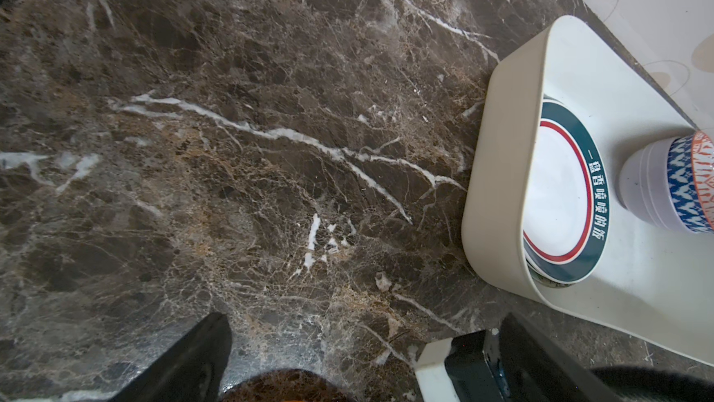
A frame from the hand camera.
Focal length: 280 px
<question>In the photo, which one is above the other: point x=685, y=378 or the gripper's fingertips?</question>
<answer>The gripper's fingertips.</answer>
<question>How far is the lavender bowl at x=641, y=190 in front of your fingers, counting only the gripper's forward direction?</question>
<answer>About 0.234 meters.</answer>
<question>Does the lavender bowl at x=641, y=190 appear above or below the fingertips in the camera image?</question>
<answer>Above.</answer>
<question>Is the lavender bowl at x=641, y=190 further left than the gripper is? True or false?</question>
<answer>False.</answer>
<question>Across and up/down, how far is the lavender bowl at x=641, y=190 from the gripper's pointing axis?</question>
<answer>Right by 0.352 meters, down by 0.086 meters.</answer>
